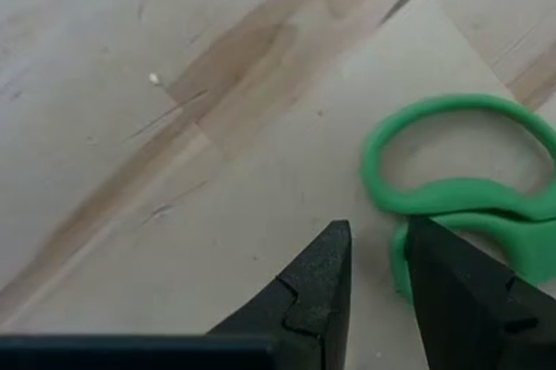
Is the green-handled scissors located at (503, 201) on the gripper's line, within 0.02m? No.
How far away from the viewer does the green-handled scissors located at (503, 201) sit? 0.113m.
